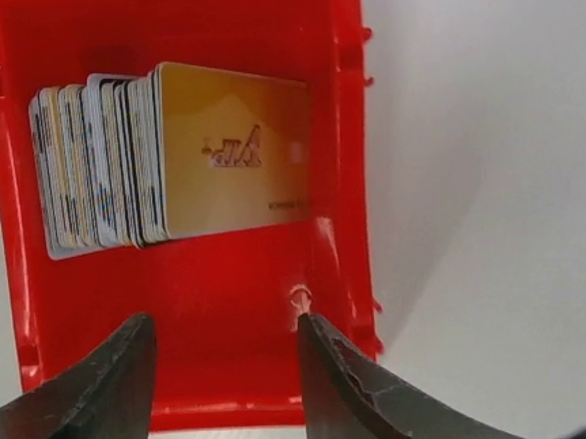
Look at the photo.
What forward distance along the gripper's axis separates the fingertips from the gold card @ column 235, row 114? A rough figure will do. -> 0.10m
